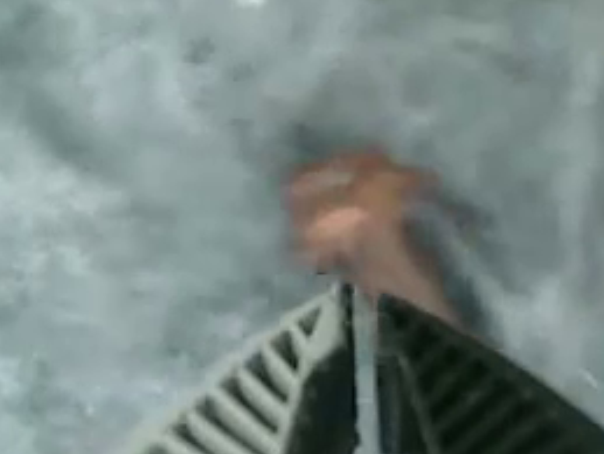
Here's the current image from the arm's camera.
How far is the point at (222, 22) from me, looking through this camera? 13.7 centimetres
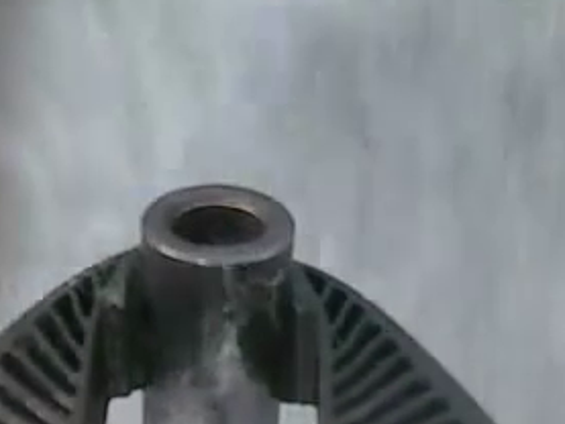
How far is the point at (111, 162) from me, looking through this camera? 19.2 centimetres
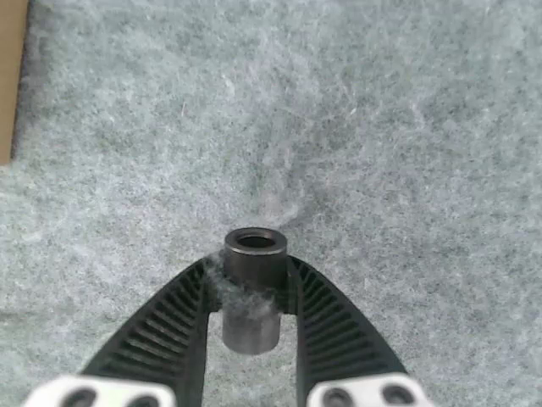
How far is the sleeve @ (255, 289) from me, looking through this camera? 11.4 centimetres
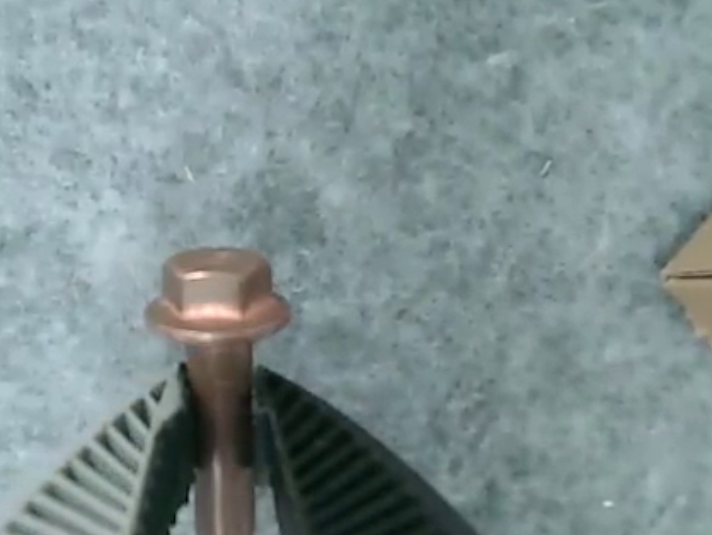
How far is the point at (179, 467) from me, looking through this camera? 11.1 centimetres
